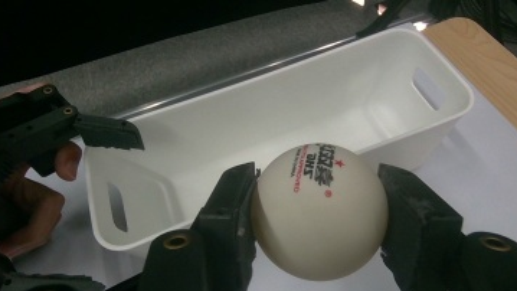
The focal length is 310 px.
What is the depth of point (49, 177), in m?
0.328
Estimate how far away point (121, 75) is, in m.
1.329
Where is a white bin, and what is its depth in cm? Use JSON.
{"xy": [375, 97], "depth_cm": 33.2}
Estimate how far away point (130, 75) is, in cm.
132.6
